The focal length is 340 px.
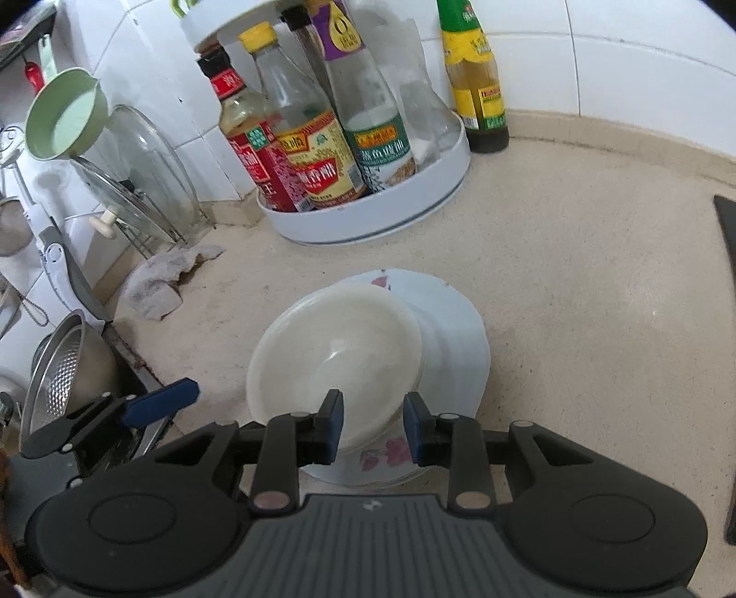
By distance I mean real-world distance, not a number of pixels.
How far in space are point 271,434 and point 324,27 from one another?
327mm

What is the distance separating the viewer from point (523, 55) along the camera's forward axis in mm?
333

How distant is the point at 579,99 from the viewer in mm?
339

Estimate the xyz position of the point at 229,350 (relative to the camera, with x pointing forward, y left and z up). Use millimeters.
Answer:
(354, 156, -33)

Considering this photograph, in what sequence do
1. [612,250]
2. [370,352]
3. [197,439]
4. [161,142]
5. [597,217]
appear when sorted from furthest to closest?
1. [161,142]
2. [597,217]
3. [612,250]
4. [370,352]
5. [197,439]

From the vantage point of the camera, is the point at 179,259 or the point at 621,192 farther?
the point at 179,259

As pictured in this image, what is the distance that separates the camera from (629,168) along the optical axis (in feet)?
1.07

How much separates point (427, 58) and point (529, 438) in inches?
21.39

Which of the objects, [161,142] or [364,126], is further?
[161,142]

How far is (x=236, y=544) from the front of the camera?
44 millimetres

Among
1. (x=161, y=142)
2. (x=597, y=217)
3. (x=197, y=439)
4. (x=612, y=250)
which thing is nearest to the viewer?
(x=197, y=439)

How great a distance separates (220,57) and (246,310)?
0.29 meters

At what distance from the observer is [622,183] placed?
1.037 ft

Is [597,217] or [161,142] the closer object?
[597,217]

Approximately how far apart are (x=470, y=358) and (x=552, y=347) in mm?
73

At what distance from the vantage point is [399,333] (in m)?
0.21

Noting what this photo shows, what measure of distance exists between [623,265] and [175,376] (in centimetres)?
50.1

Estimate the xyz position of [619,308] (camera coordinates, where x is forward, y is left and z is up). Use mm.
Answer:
(234, -208, 10)

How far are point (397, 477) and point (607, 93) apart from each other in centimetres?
51.8

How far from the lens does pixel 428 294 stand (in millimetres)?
270

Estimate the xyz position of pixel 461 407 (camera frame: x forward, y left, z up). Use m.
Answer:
(0.209, -0.057, -0.056)

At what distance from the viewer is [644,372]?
19.7 cm

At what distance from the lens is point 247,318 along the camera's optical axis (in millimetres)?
377
